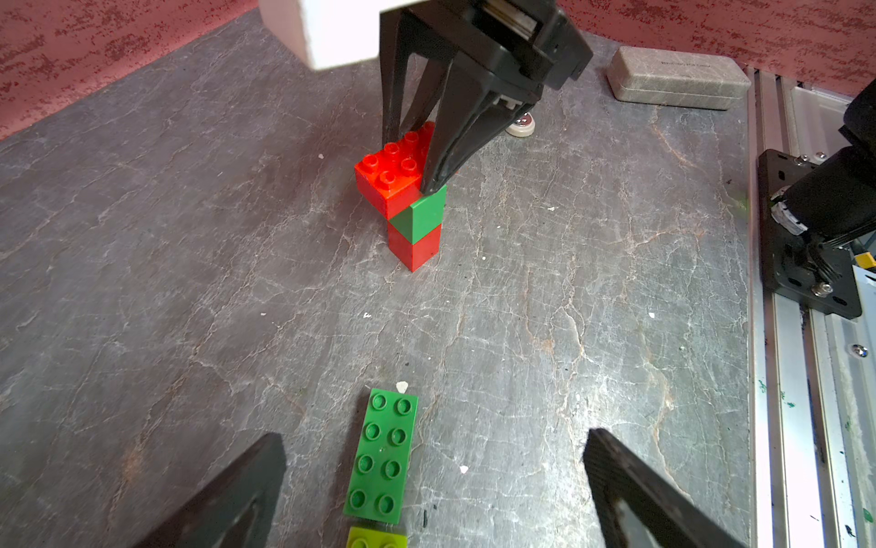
Q: Along the gripper's pointing direction, would the dark green oblong lego brick at (x=421, y=218) lie beyond a 30 cm advance?
A: no
Q: How far to the left or right of where the gripper is pointing is the dark green oblong lego brick at (x=421, y=218)? Measure in centimeters. Reply in plain English.
A: 0.9 cm left, more or less.
Q: For the tool to point directly at the dark green oblong lego brick at (x=421, y=218), does it move up or down in the camera picture? Reply in plain English.
A: Go up to aim at the dark green oblong lego brick at (x=421, y=218).
